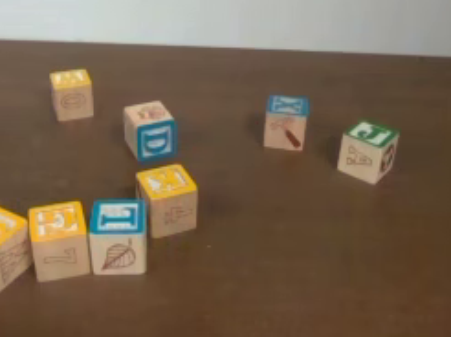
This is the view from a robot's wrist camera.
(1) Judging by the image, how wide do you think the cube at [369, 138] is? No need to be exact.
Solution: Something like 4 cm.
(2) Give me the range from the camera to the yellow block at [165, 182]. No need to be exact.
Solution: Close to 37 cm.
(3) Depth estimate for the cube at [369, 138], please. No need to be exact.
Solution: Its depth is about 42 cm.
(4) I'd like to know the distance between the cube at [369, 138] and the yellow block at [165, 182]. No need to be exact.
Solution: 15 cm or so.
